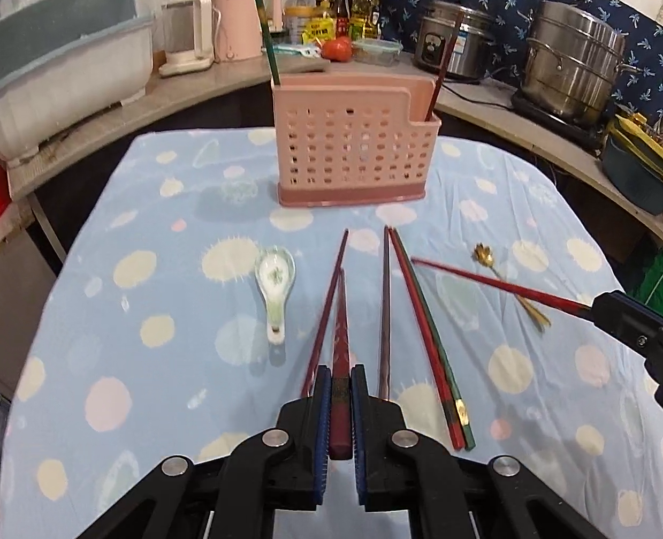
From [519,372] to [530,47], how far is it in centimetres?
86.5

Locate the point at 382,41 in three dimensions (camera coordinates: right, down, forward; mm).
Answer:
(168, -785, 923)

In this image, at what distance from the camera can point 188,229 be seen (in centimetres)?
34.6

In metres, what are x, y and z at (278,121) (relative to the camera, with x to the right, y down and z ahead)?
(-0.054, -0.151, 0.311)

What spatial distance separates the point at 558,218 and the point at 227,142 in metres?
0.52

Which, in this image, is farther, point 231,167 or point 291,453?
point 231,167

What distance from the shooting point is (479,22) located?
711mm

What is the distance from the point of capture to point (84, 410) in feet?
0.63

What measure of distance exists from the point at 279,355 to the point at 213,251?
141mm

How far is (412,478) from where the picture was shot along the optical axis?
2.35 inches

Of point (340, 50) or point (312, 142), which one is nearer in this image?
point (312, 142)

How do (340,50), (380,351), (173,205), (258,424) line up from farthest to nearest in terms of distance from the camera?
(340,50), (173,205), (380,351), (258,424)

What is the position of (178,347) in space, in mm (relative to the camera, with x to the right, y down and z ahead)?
(-128, 63, 248)

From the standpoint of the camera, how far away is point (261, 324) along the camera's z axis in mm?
270

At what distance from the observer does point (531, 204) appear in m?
0.41

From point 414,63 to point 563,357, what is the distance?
1.05 meters

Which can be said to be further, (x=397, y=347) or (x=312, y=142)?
(x=312, y=142)

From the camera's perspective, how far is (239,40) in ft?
2.40

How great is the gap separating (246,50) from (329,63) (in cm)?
24.0

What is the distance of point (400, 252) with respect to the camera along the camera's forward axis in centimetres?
33.5

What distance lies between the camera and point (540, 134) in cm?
63.8

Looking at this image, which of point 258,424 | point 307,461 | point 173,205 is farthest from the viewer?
point 173,205

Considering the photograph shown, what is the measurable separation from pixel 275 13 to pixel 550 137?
80.5 centimetres
